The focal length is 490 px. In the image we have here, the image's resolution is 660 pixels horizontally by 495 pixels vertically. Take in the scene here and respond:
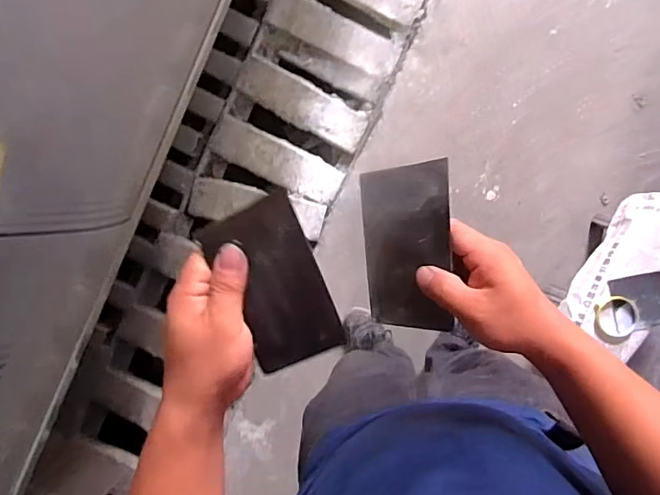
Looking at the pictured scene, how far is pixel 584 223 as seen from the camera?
1204 millimetres

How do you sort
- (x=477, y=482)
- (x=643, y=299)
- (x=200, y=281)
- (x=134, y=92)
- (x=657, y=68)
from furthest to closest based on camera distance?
(x=657, y=68)
(x=643, y=299)
(x=134, y=92)
(x=200, y=281)
(x=477, y=482)

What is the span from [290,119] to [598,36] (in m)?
0.852

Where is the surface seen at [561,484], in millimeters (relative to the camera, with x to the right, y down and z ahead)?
(159, 163, 318)

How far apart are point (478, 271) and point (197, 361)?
205 mm

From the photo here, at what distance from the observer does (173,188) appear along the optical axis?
1477 millimetres

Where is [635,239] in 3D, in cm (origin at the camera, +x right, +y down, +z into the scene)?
(64.6, -1.7, 95.6)

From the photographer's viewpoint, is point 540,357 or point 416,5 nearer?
point 540,357

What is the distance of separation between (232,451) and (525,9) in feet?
4.701

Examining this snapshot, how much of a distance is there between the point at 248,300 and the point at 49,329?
0.596 m

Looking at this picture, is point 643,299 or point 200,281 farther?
point 643,299

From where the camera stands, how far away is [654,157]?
3.808 ft

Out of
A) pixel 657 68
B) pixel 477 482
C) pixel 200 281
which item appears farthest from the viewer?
pixel 657 68

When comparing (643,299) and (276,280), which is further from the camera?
(643,299)

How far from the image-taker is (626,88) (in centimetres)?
117.5

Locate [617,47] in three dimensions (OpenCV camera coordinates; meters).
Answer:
(0.746, -0.520, 1.185)

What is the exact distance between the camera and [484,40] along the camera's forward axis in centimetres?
126.1

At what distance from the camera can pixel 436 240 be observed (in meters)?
0.366

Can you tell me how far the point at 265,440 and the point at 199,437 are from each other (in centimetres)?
112.0

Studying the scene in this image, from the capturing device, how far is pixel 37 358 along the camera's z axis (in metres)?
0.868

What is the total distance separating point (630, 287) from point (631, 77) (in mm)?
597

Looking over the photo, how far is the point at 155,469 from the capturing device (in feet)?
1.178

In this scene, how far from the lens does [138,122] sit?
0.833 m
